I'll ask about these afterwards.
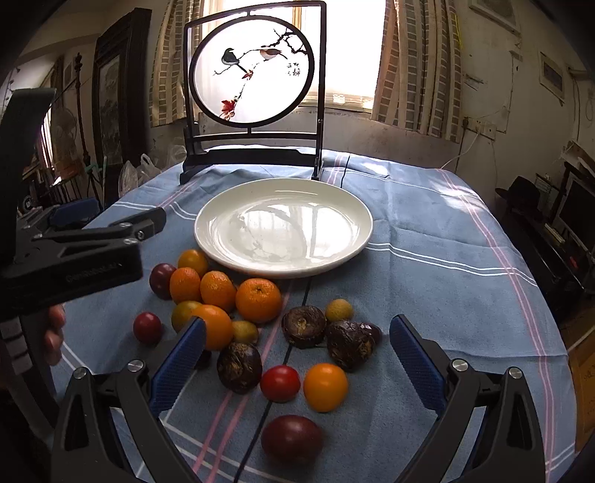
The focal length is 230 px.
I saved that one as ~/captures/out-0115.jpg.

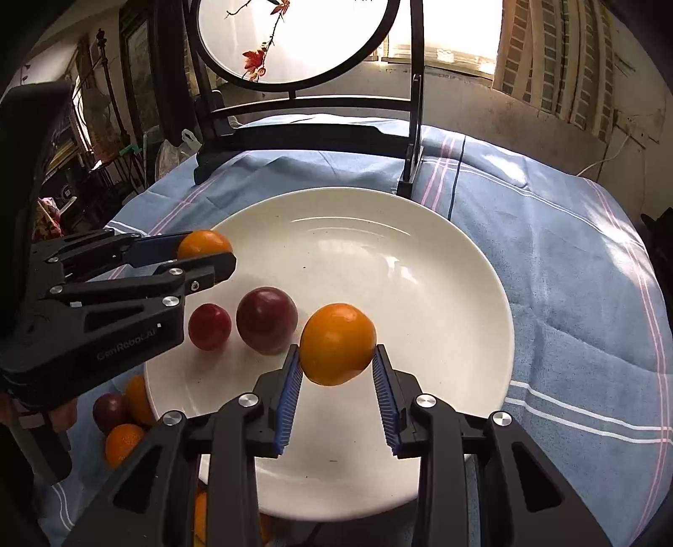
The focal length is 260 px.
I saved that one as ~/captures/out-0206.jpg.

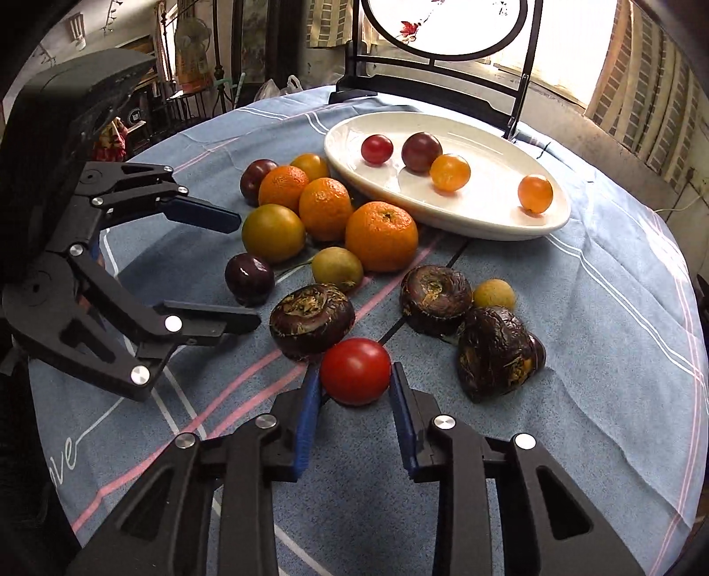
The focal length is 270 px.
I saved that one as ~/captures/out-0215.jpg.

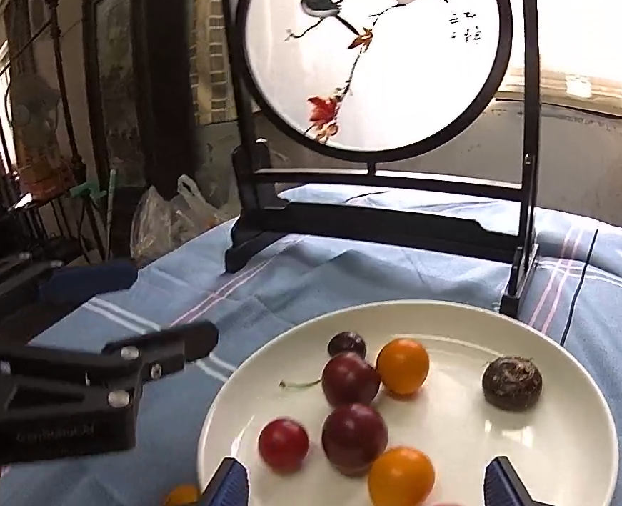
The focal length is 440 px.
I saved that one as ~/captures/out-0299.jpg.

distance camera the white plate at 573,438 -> Around 21.8 centimetres.
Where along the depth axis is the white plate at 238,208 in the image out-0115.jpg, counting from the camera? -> Around 37.9 centimetres.
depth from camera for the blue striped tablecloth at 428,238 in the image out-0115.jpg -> Around 33.9 centimetres.
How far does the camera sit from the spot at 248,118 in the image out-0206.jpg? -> Around 97.6 centimetres.
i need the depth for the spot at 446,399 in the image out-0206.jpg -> Around 13.4 centimetres.
